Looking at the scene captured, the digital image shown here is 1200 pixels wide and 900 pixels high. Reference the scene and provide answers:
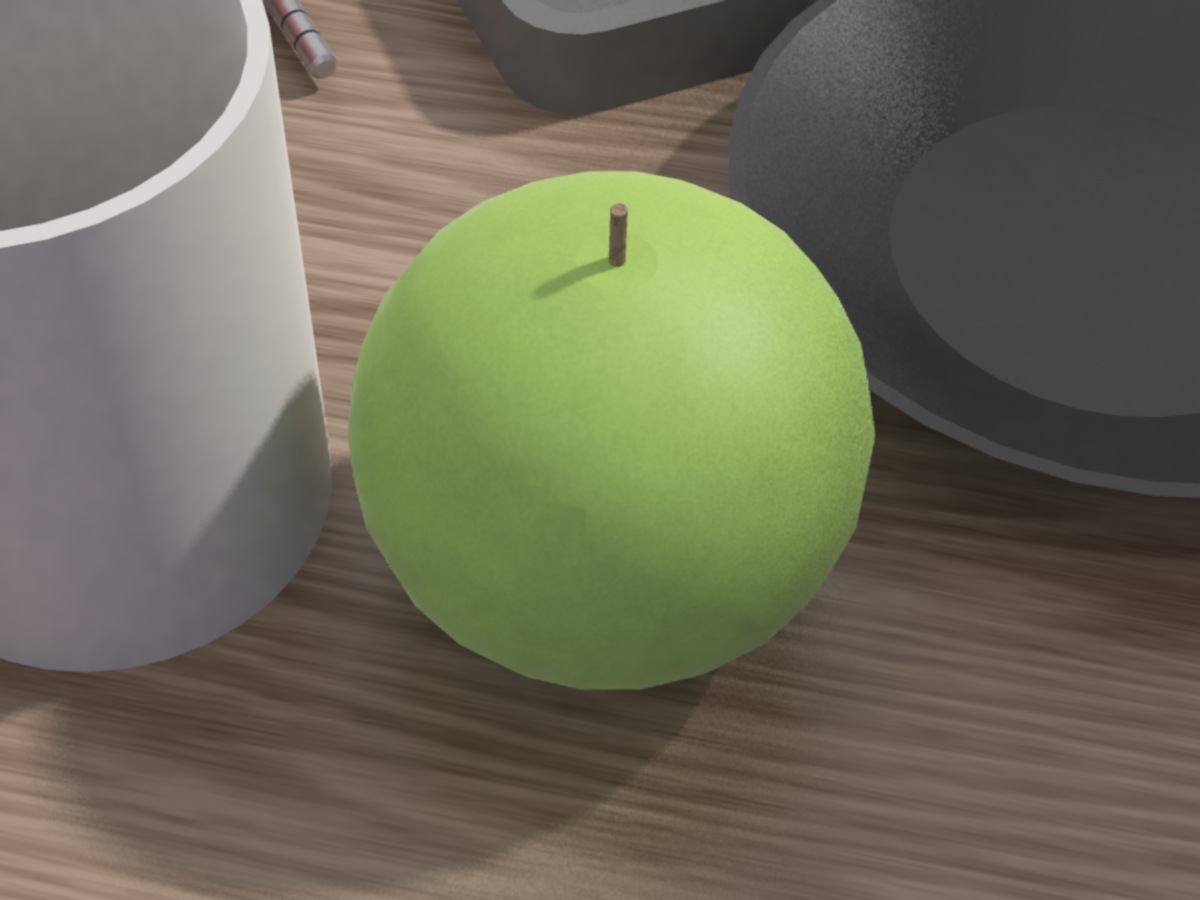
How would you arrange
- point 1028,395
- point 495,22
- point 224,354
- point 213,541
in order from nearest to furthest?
1. point 224,354
2. point 213,541
3. point 1028,395
4. point 495,22

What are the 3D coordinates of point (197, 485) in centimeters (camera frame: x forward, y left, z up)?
(29.6, 6.2, -0.5)

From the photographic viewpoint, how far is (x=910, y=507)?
0.35 m

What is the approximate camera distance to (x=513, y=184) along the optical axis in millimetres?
397

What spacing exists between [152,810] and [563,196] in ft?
0.38

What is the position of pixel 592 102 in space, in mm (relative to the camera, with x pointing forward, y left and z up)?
(409, 2, 74)

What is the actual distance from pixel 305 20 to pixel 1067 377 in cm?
17.9

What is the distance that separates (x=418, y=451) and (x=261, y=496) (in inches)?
1.78

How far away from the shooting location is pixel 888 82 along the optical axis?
0.40 meters

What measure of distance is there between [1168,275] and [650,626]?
15.7 cm

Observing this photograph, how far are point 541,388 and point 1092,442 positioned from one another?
4.71 inches

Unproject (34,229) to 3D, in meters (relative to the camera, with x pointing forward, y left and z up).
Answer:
(0.247, 0.073, 0.028)

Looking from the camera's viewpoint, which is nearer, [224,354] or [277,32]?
[224,354]

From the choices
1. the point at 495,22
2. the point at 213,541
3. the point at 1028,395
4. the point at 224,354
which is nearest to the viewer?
the point at 224,354

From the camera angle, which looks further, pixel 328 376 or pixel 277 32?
pixel 277 32

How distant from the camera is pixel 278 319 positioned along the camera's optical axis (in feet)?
0.96

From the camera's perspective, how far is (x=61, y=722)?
31.5 cm

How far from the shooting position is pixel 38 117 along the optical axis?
0.32m

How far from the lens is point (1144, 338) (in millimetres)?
368

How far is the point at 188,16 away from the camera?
0.30 m

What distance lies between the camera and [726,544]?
27.3 centimetres

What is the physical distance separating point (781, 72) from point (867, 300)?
5.4 centimetres
